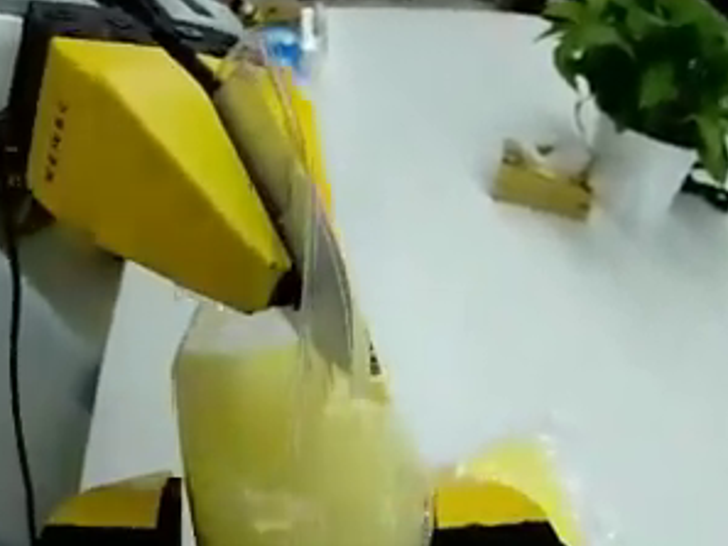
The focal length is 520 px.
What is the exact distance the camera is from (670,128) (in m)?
0.532

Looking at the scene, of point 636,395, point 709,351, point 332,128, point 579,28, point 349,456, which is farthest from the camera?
point 332,128

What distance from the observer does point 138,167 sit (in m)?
0.061

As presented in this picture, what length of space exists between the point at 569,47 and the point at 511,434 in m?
0.502

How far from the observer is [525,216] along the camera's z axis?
2.082 ft

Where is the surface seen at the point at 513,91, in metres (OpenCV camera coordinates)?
(0.314, -0.365, 0.989)

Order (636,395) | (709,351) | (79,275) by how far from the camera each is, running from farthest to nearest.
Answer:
(79,275) → (709,351) → (636,395)

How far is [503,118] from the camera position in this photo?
2.855ft

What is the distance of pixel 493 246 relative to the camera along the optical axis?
0.585 meters

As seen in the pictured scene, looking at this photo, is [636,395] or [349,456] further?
[636,395]

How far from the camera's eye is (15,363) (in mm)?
339

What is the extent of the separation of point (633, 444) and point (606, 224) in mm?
335

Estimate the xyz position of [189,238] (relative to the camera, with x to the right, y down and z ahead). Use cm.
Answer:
(-2.2, -0.4, 6.2)

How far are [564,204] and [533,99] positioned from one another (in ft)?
1.424

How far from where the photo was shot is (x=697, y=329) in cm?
49.1

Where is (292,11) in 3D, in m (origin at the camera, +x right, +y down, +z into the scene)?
(-0.161, -0.645, 1.153)

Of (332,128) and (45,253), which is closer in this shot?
(332,128)

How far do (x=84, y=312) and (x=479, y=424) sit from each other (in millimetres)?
1456

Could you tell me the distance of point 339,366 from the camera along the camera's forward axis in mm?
63

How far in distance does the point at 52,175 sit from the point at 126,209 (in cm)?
1.7

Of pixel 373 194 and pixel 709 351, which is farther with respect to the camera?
pixel 373 194

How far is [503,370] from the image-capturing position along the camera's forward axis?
1.465ft

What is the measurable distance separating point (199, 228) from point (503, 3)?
582.4 cm
